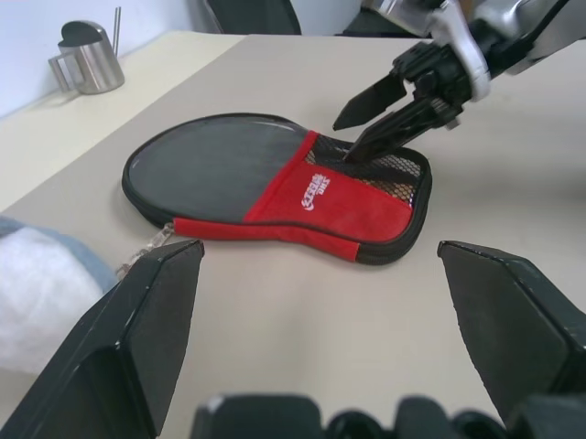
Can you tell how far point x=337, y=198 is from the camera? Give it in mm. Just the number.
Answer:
296
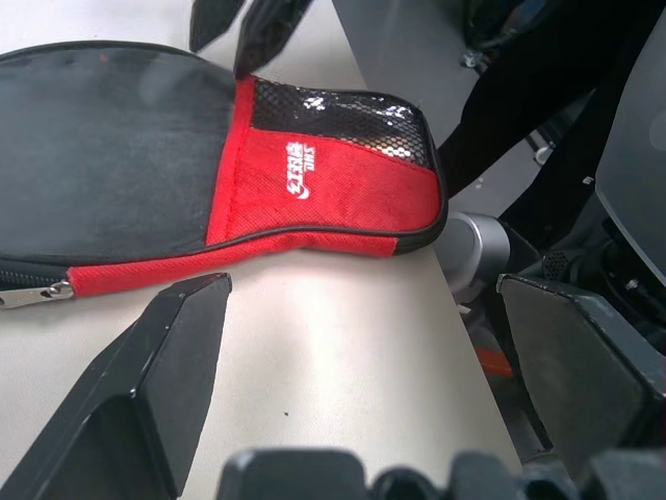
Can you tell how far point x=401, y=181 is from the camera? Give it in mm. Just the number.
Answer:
208
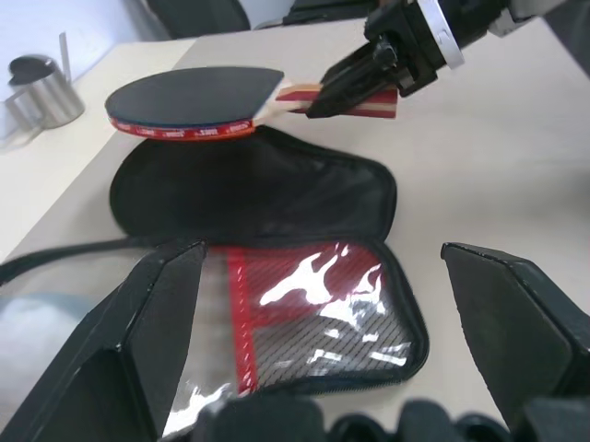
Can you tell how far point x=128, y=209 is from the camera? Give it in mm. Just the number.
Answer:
361
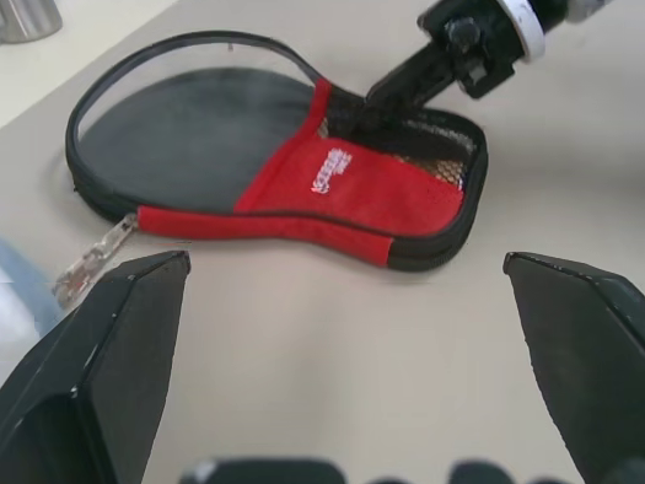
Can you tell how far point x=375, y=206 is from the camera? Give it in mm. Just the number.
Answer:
288
